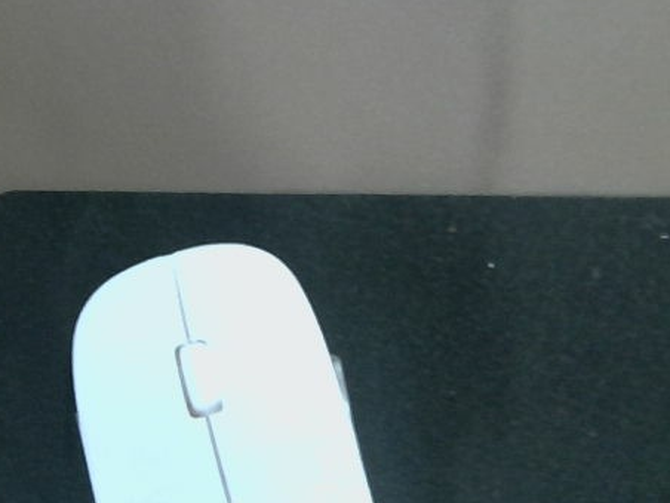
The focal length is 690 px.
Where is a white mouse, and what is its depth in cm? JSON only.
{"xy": [215, 423], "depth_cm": 14.0}
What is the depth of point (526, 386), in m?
0.168
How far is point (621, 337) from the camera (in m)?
0.167
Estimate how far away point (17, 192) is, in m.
0.168
